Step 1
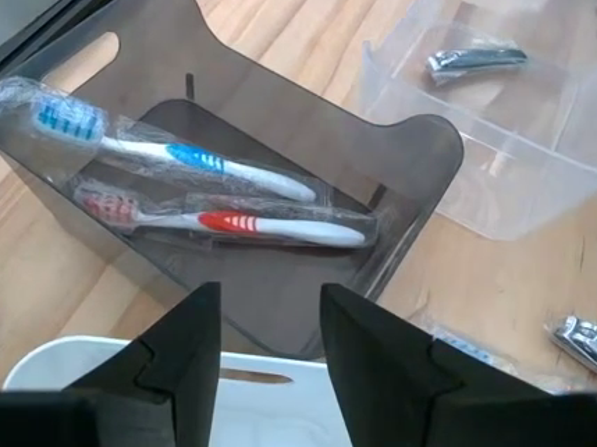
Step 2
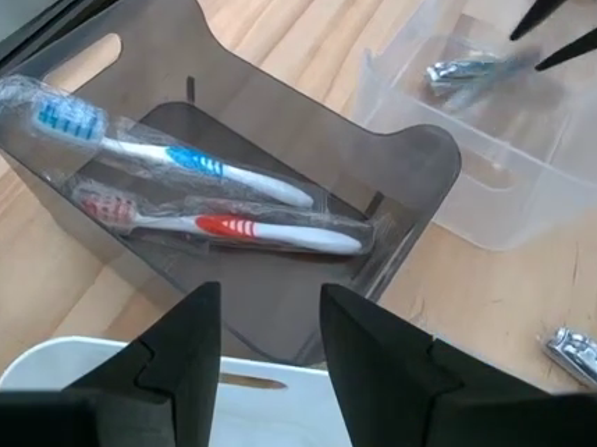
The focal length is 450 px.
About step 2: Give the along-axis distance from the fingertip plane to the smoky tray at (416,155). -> 12.4 centimetres
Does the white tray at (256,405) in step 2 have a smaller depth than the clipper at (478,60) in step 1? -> Yes
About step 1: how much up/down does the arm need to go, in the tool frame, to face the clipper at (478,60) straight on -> 5.9 centimetres up
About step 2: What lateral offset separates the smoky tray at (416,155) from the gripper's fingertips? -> 8.0 centimetres to the right
